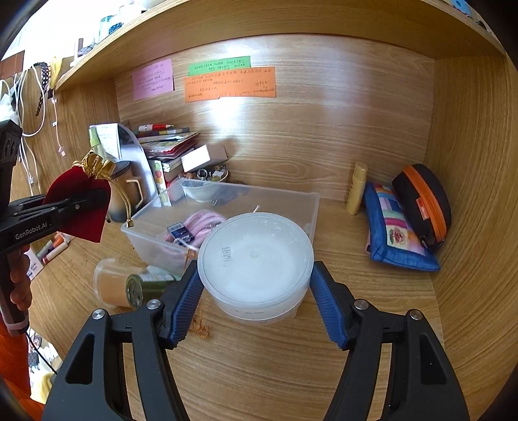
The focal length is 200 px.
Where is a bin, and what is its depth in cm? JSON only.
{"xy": [304, 201], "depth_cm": 27.4}
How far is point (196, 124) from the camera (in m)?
0.374
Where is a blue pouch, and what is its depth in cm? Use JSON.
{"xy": [395, 236], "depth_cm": 20.9}
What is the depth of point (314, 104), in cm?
29.0
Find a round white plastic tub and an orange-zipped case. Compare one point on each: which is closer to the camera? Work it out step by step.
Round white plastic tub: pixel (256, 259), depth ≈ 10.3 cm
Orange-zipped case: pixel (424, 201), depth ≈ 19.1 cm
Compare the depths: 10.3 < 19.1
Closer to the camera: round white plastic tub
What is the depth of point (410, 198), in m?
0.219
